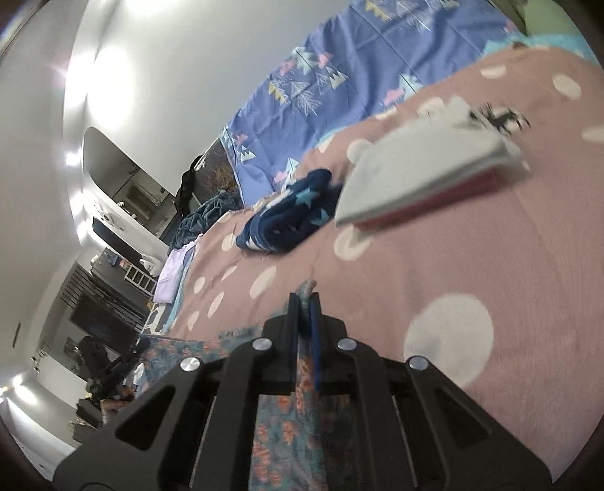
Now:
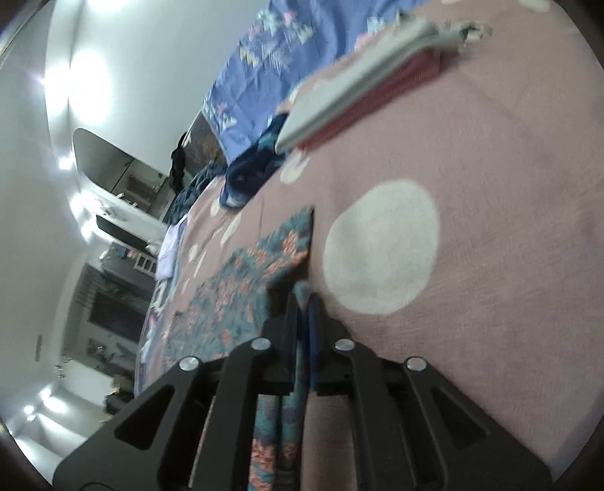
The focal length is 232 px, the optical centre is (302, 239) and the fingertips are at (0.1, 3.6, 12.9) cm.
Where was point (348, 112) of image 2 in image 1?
[415, 207]
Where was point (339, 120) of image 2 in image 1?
[404, 212]
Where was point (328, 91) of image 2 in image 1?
[394, 178]
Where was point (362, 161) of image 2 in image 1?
[433, 266]
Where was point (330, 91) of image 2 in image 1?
[396, 178]
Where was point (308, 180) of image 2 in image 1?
[371, 266]
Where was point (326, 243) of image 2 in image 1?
[404, 337]
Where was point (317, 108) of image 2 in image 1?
[385, 196]
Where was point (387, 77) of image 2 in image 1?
[458, 185]
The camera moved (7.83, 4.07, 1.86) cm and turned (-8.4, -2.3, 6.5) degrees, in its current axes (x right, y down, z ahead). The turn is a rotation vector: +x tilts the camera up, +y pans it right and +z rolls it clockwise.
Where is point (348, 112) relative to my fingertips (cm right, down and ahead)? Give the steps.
Match in image 1: (415, 207)
Lens distortion: too large to triangulate
Estimated depth ≈ 19.6 cm
Right of the camera ≈ 4.5 cm
Down from the camera ≈ -12.2 cm
From the fingertips = (right, down, depth) − fingertips = (4.5, -12.2, 19.6) − (0.1, 3.6, 12.9) = (4.4, -15.8, 6.7) cm
Between the fingers? no
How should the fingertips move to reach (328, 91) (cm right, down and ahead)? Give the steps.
Match in image 1: (394, 178)
Lens distortion: large, but it mostly cancels out here
With the camera's turn undone = (394, 178) rotated by (8.4, 2.3, -6.5) degrees = (400, 127)
Parallax in x = 400 − 328 = 72 px
Pixels from centre = 400 − 302 = 98 px
Depth = (focal length × move right − pixels from centre × move ahead) / parallax = (232 × 7.83 − 98 × 1.86) / 72 = (1816.56 − 182.28) / 72 = 1634.28 / 72 = 22.7 cm
Right of the camera ≈ 3.1 cm
Down from the camera ≈ -17.0 cm
From the fingertips = (right, down, depth) − fingertips = (3.1, -17.0, 22.7) − (0.1, 3.6, 12.9) = (3.0, -20.6, 9.8) cm
Between the fingers? no
